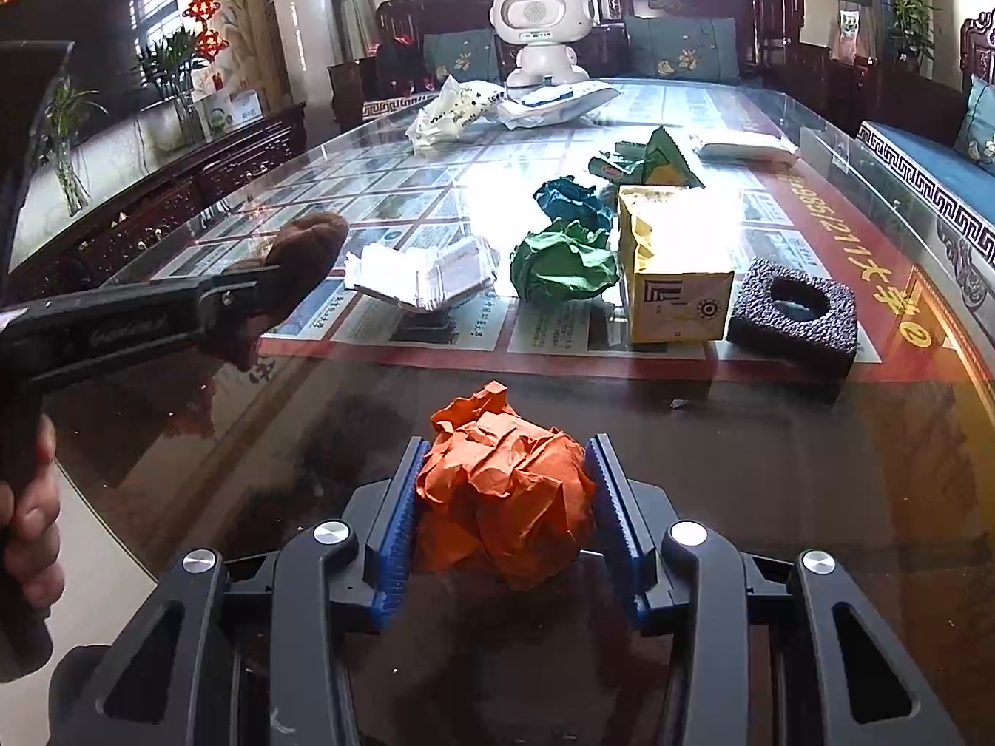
### Suppose a pointer is wrongly resting on the white plastic packet located at (418, 280) instead of the black foam block located at (821, 343). To fix it, should it slide right or left in the picture?
right

### In a horizontally flipped copy of this image, which side of the black foam block located at (821, 343) would the white plastic packet located at (418, 280) be on, left or right?
right

